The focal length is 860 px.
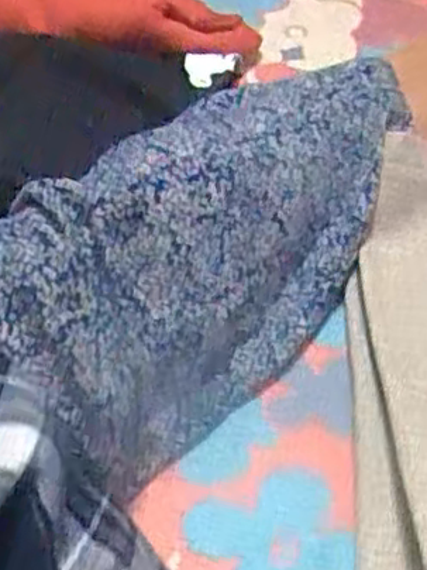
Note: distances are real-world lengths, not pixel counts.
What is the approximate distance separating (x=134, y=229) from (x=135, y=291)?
35 millimetres

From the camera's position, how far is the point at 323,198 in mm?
572

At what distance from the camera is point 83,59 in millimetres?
675

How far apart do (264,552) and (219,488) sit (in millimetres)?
44

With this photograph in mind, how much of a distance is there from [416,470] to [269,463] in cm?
10.3

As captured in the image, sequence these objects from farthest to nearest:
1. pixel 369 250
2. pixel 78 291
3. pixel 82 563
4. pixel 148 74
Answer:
pixel 148 74 > pixel 369 250 > pixel 78 291 > pixel 82 563

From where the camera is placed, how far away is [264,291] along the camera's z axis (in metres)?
0.54

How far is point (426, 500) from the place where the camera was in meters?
0.44

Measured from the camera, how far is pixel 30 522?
24.1 cm

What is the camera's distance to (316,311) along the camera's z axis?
0.57 meters

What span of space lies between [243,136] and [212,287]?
4.06 inches

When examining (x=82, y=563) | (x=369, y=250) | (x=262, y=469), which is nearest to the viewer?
(x=82, y=563)

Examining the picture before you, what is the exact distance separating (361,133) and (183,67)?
160mm

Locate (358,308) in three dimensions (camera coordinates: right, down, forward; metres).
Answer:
(0.095, 0.015, 0.575)

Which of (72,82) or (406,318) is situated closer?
(406,318)

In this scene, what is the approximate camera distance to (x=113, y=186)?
482 mm

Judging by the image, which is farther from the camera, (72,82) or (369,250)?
(72,82)

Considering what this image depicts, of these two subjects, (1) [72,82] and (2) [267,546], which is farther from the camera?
(1) [72,82]

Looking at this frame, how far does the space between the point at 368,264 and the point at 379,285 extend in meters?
0.02

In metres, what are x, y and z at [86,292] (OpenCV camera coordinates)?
(-0.070, 0.004, 0.471)

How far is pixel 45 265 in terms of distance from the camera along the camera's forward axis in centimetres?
47.2

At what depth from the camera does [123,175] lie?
0.49 meters

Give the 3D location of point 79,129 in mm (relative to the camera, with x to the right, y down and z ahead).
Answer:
(-100, -116, 627)
